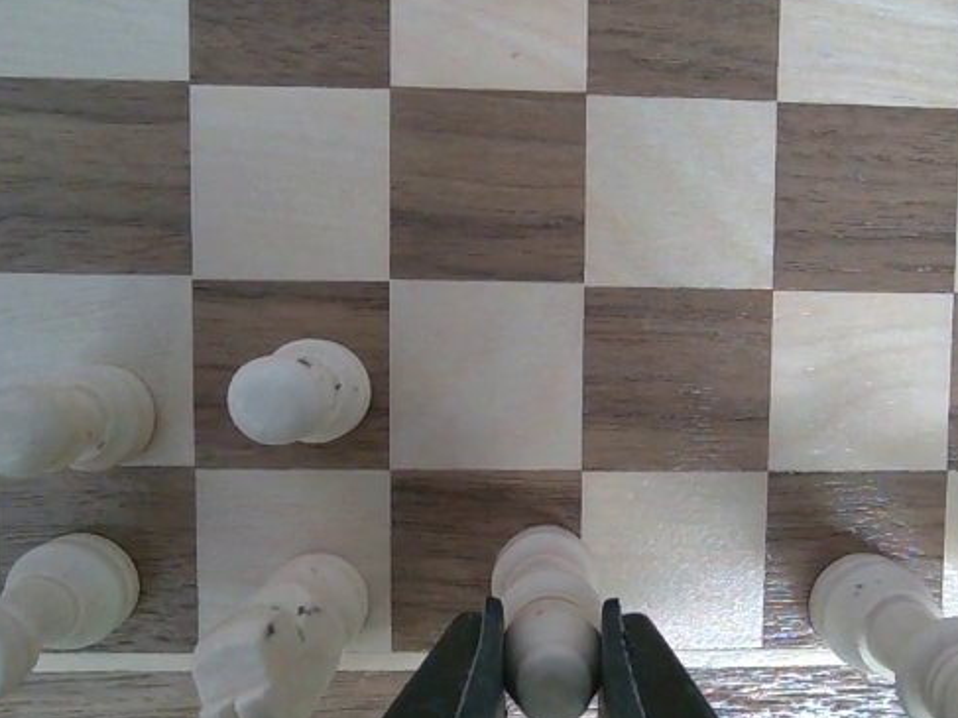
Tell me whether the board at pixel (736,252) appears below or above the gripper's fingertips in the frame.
The board at pixel (736,252) appears above the gripper's fingertips in the frame.

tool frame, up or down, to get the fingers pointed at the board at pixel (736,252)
The gripper should go up.

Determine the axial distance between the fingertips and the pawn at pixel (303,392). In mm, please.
Estimated 15 mm.

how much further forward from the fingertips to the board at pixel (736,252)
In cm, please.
4.9 cm.

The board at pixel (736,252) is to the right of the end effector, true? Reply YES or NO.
YES

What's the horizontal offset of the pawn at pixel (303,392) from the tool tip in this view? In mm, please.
Looks like 32 mm to the left.

